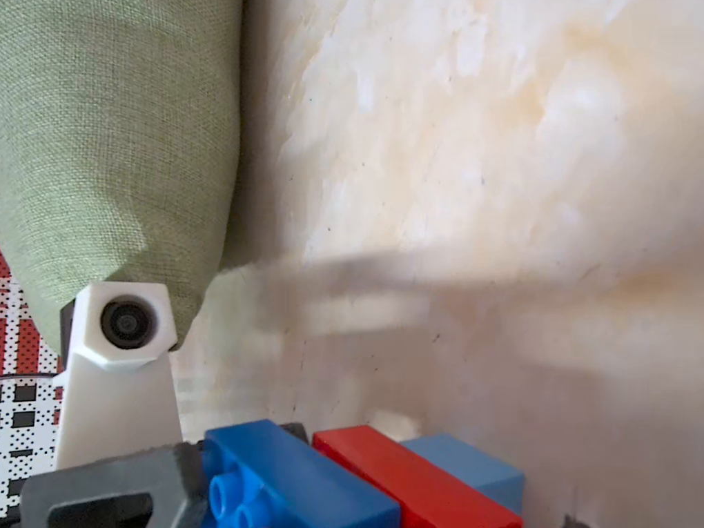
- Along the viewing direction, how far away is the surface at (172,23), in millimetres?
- 283 millimetres
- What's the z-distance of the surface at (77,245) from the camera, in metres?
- 0.243 metres
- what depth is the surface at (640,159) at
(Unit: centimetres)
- 9.9 centimetres
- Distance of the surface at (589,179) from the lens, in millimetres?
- 109 millimetres
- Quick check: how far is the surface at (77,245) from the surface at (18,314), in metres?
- 0.522 metres
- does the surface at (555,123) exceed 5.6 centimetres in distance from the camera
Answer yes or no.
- yes
